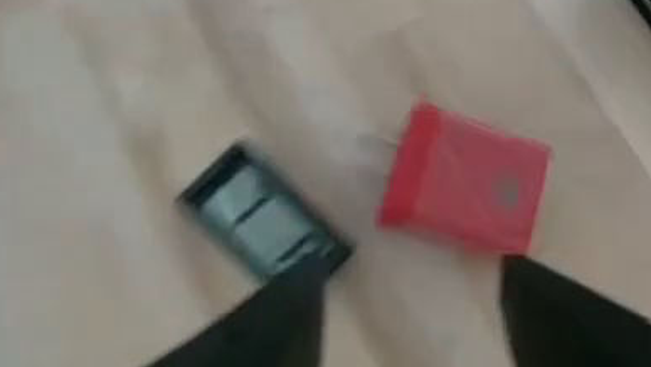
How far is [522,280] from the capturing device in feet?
0.301

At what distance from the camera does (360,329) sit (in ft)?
0.715

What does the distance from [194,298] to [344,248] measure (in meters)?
0.064

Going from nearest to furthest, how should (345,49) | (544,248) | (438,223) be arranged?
(438,223) → (544,248) → (345,49)

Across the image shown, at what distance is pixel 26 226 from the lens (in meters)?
0.229

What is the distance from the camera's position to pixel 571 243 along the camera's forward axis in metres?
0.226

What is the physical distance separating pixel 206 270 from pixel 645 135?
0.666ft

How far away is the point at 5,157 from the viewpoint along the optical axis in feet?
0.778

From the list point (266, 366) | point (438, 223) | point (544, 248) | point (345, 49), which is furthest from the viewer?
point (345, 49)

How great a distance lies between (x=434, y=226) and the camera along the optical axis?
0.668 feet

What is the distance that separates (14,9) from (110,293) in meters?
0.140

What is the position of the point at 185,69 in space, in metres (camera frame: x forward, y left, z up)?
(0.247, 0.062, 0.051)

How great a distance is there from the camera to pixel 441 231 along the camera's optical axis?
204mm

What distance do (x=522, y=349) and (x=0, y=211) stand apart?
0.218m

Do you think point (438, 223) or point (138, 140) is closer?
point (438, 223)

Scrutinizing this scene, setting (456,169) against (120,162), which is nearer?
(456,169)

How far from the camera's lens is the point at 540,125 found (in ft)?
0.788

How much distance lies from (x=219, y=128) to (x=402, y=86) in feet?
0.274

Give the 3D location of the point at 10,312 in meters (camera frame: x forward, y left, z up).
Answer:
(0.221, 0.123, -0.050)

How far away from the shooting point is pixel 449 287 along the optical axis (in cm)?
22.2

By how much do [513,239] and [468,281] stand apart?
1.25 inches

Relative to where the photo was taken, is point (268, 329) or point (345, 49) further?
point (345, 49)

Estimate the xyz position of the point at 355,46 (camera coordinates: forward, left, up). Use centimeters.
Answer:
(25.0, -1.4, 6.3)
